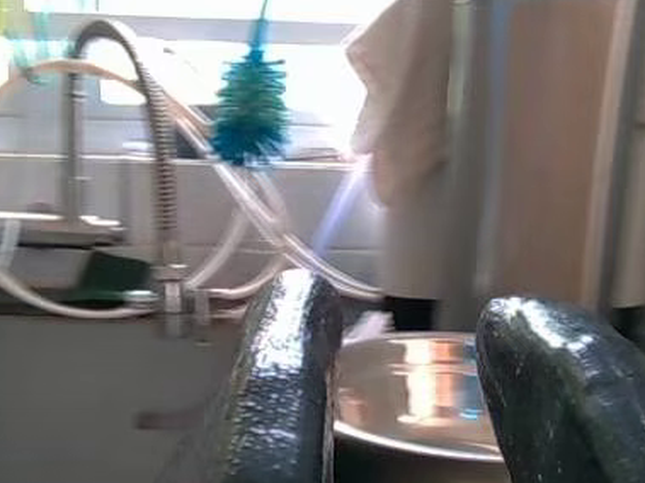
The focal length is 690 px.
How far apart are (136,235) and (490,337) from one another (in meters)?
0.590

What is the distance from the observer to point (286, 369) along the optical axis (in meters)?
0.069

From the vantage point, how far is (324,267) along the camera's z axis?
607 millimetres

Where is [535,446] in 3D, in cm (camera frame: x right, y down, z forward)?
(2.4, 2.3, 7.7)

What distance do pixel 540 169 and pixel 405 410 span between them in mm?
191

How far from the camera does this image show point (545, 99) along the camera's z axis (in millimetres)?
411

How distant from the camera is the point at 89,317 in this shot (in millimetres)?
593

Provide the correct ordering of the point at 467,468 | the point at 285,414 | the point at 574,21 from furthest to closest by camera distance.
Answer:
the point at 574,21 → the point at 467,468 → the point at 285,414

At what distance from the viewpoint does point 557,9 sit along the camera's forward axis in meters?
0.408

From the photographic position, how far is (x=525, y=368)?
8.1cm

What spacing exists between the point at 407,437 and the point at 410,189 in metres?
0.270

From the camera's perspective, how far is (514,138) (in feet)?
1.368

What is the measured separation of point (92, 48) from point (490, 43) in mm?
355

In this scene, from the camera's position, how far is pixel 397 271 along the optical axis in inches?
21.39

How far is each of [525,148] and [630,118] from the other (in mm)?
61

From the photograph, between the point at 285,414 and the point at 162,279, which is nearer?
the point at 285,414

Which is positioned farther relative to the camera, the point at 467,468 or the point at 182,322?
the point at 182,322

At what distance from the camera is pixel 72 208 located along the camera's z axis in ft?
2.017

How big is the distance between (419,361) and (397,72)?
28.9 centimetres

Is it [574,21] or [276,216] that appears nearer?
[574,21]

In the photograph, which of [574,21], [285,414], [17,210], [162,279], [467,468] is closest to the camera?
[285,414]

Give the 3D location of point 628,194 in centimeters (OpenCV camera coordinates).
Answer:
(18.4, -2.8, 41.5)

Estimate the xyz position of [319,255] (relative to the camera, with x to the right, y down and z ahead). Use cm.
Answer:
(-0.2, 1.4, 63.0)
